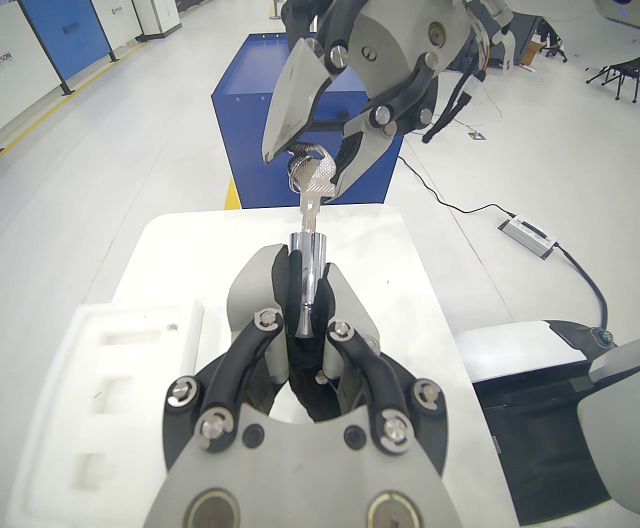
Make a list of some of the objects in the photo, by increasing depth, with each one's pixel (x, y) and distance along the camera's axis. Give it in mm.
- white foam tray: [92, 457], 266 mm
- blue partition panel: [241, 100], 461 mm
- silver power adapter: [528, 235], 1262 mm
- brown cardboard box: [534, 47], 3329 mm

